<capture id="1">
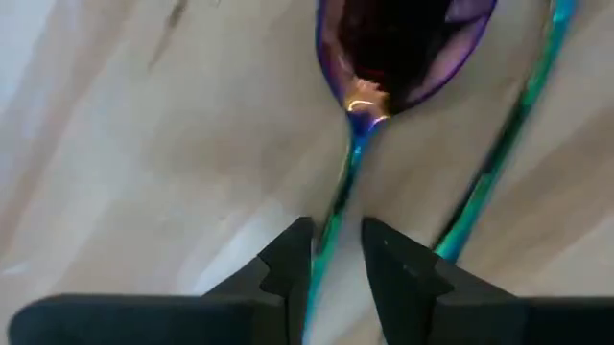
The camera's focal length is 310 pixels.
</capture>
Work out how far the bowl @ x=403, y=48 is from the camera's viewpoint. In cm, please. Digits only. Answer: 9.4
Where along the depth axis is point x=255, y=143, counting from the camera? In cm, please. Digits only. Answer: 11.6
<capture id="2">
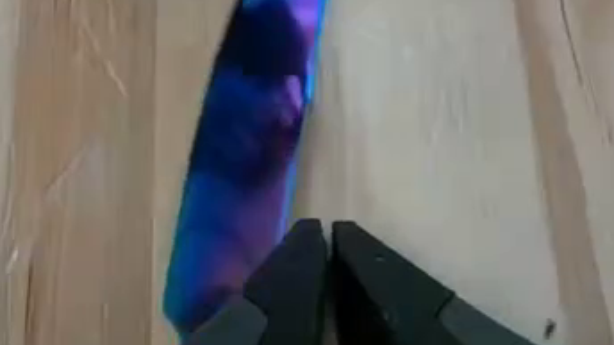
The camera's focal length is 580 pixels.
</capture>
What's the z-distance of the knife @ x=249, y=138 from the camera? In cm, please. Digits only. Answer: 11.9
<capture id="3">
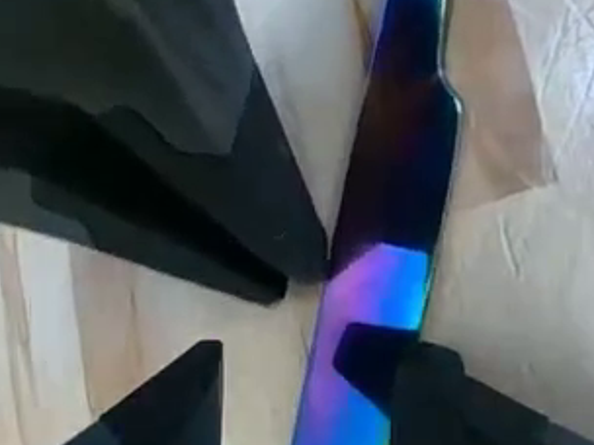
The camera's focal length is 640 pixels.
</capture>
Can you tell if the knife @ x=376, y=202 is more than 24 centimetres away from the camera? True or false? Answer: False.
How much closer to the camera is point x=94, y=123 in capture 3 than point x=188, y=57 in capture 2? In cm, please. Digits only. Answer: 3.8
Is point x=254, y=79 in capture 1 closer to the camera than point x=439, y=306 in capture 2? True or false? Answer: False.
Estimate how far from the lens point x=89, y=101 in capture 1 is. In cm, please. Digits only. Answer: 11.3
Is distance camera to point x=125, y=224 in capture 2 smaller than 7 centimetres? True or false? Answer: False.
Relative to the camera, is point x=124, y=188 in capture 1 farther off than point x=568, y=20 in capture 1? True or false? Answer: True.
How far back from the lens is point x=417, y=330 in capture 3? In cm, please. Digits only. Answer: 10.2
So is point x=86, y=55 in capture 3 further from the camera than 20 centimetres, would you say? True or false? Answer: False.
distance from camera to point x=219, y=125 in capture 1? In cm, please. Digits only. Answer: 11.4
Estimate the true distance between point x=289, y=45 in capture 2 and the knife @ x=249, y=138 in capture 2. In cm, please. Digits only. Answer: 2.4
